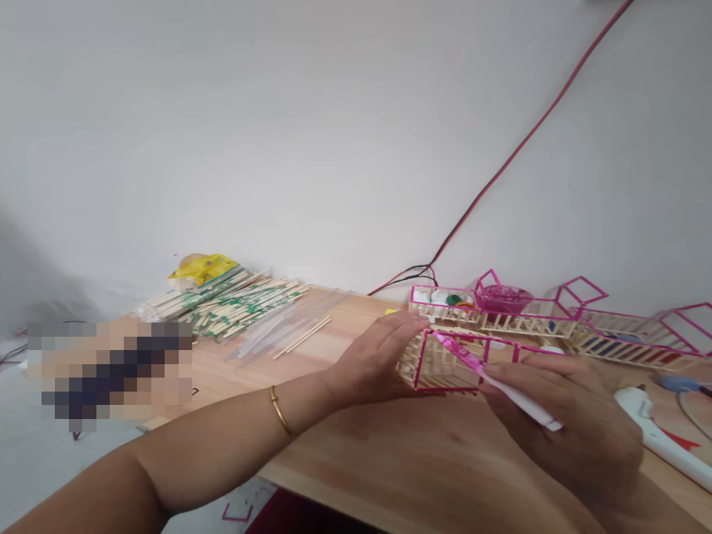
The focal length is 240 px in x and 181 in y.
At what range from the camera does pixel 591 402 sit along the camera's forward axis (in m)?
0.186

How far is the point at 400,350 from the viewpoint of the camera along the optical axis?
0.834 feet

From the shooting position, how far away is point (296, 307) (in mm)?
468

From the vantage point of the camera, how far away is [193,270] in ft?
1.371

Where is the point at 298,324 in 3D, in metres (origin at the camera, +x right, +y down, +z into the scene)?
(-0.109, 0.142, 0.426)

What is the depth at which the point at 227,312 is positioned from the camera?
0.422m

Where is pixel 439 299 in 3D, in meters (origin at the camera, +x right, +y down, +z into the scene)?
(0.156, 0.084, 0.477)

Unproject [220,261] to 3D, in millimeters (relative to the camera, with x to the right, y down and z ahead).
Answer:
(-292, -16, 467)

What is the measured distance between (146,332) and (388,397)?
1.893 feet

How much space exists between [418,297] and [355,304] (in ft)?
0.434

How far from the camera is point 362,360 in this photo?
10.10 inches

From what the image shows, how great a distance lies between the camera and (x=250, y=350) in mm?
357

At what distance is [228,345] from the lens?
36.2cm

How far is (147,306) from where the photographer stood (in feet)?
1.232

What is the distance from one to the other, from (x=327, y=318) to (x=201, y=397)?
0.243 m
